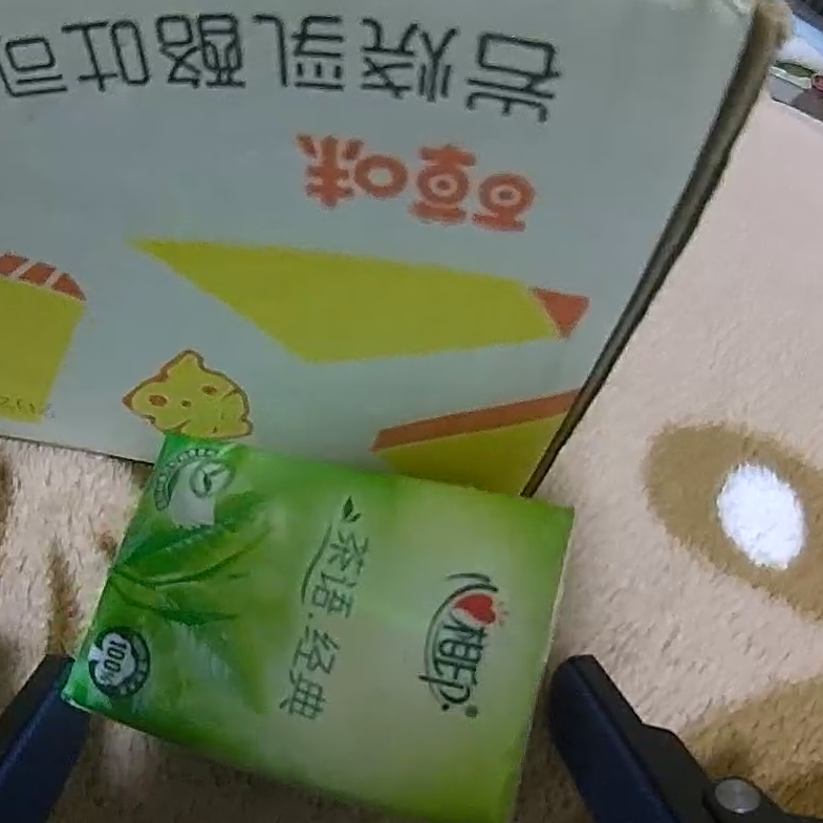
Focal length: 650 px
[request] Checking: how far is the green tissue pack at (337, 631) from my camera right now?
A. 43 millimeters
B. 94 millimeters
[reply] B
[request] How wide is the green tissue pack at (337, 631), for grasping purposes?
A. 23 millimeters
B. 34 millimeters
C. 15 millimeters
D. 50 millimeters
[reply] D
